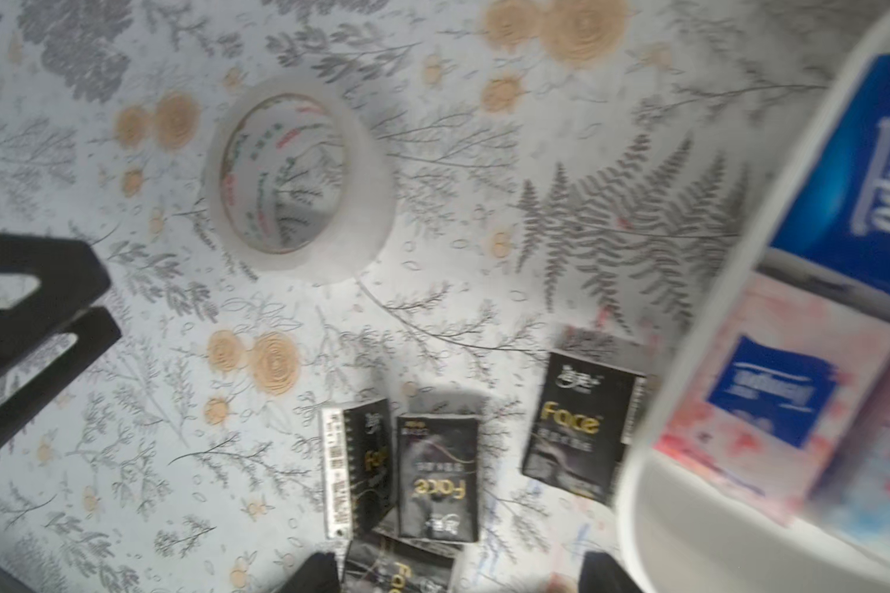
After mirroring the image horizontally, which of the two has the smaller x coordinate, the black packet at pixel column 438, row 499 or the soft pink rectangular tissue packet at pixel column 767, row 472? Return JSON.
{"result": "the soft pink rectangular tissue packet"}

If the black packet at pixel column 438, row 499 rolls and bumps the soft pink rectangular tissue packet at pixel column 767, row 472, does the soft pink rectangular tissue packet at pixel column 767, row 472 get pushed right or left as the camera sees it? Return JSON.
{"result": "right"}

